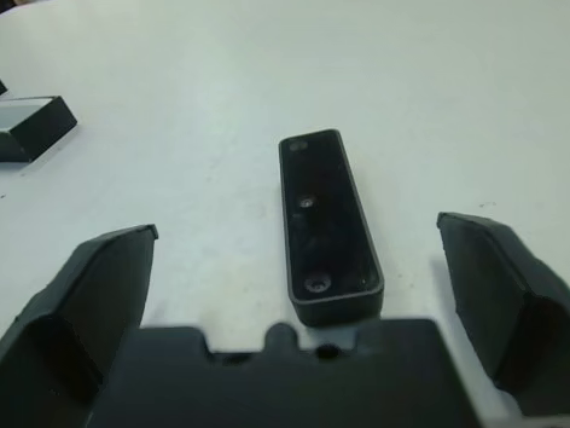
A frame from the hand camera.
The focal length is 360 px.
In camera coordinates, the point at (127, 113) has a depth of 26.8 centimeters.
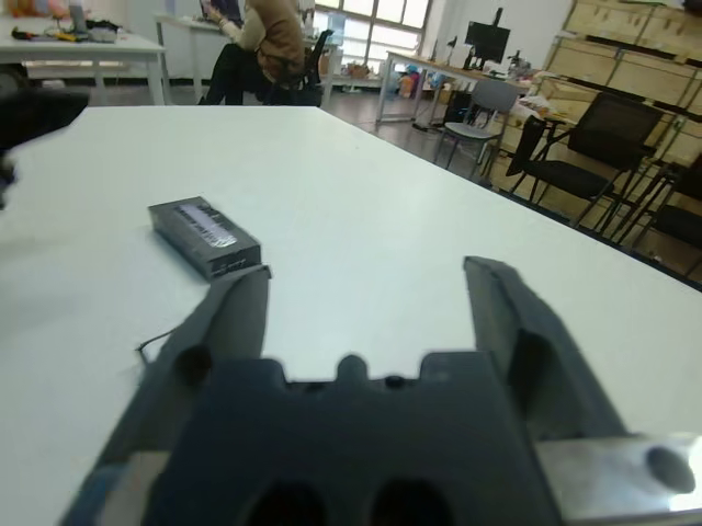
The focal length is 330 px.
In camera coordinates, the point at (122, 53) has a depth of 114.3 centimeters.
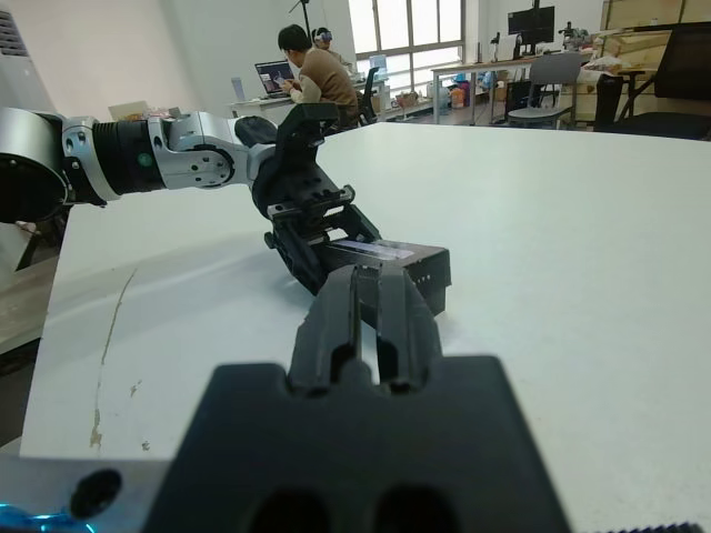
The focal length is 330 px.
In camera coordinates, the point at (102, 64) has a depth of 265.1 centimeters.
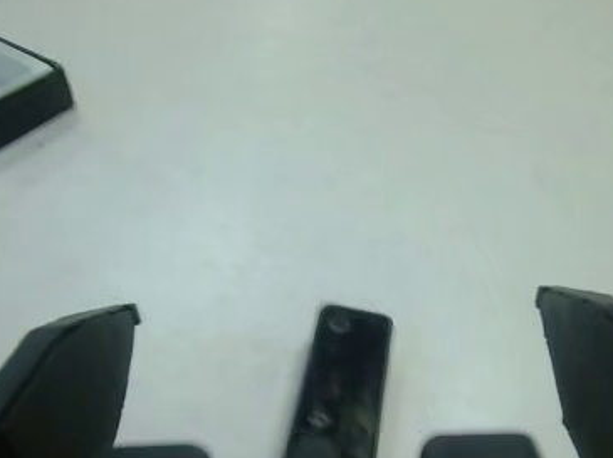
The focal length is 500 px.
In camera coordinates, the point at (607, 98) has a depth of 33.7 centimeters.
